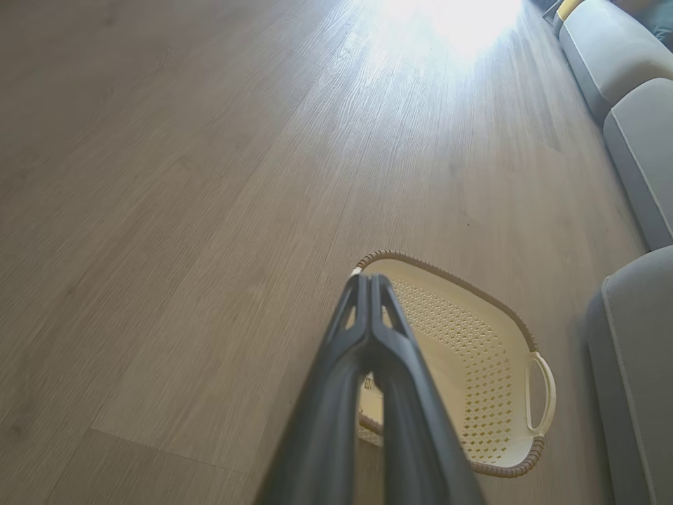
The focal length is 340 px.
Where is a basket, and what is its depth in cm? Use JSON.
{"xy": [473, 335], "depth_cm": 55.7}
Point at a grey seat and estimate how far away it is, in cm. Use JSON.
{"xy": [616, 55], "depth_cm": 159.8}
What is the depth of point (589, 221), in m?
1.081
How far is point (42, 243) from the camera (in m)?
0.449
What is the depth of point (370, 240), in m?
0.680
